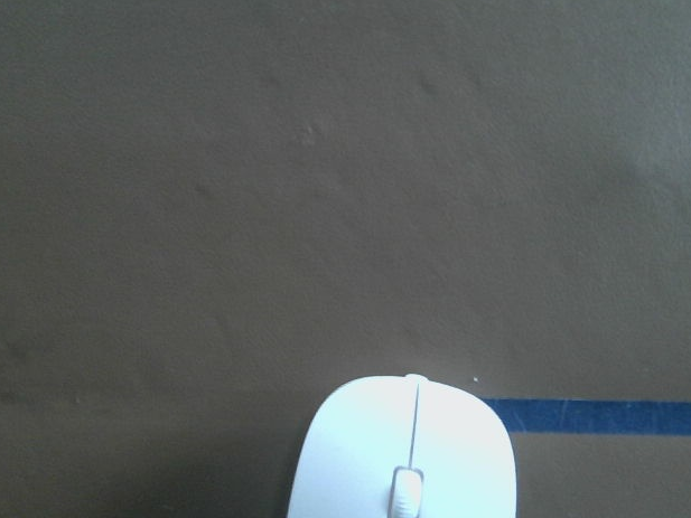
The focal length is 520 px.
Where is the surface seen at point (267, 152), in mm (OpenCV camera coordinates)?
(-22, -29, 144)

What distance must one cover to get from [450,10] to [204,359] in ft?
0.386

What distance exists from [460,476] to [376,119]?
9.5 cm

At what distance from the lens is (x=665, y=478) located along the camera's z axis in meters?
0.144

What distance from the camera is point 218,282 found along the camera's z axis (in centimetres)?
14.8

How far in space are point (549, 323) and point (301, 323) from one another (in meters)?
0.069

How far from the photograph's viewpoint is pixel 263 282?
147 mm

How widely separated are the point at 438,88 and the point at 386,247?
4.5 centimetres

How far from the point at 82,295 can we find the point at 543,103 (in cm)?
14.0

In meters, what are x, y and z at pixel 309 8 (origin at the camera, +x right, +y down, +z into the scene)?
(-0.010, -0.068, 0.140)

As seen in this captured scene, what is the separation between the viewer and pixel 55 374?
15.3 centimetres

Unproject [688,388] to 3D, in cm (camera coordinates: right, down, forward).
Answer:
(9.4, 3.6, 14.2)

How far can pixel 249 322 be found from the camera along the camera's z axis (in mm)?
148

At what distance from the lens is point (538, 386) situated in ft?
0.475

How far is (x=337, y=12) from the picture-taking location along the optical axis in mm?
140

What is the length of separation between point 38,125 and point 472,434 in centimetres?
14.5

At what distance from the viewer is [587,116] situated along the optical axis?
13.8cm

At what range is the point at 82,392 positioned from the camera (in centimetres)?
15.3
